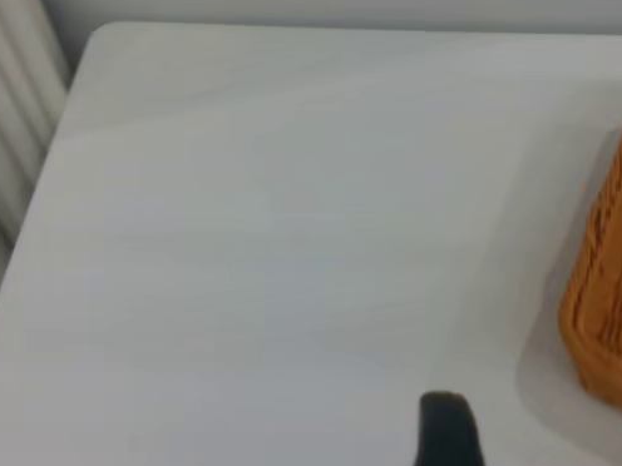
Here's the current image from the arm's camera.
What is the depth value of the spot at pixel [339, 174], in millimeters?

654 mm

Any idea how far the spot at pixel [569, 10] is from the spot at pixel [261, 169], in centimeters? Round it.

35 cm

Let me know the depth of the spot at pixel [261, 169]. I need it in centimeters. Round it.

66 cm

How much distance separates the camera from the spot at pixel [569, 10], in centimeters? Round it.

76 cm

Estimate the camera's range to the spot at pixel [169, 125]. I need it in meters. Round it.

0.69 m

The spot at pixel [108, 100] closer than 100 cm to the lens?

yes

